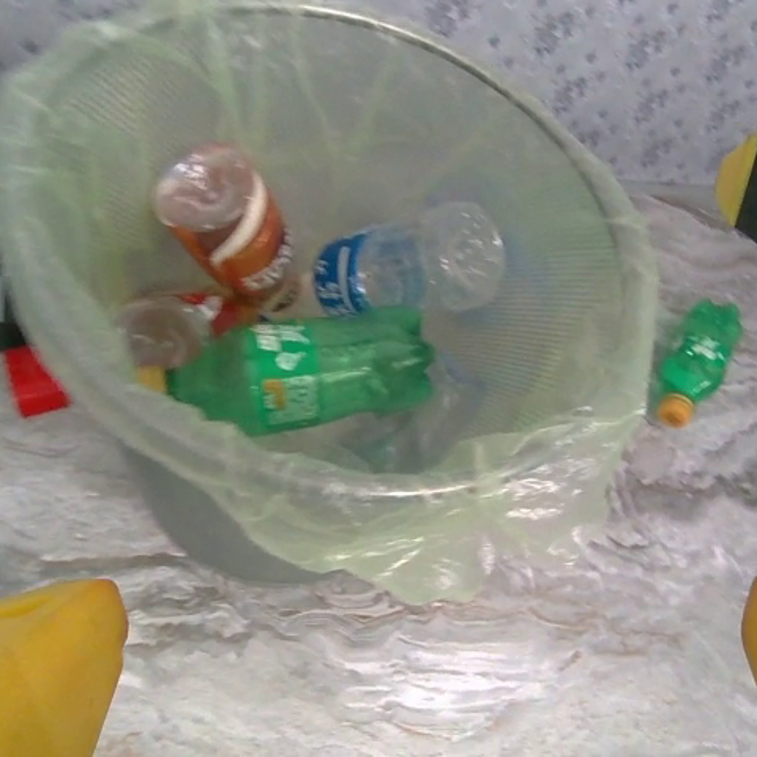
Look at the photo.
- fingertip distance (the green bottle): 0.24 metres
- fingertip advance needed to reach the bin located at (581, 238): 0.25 metres
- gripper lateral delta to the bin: Right by 0.08 metres
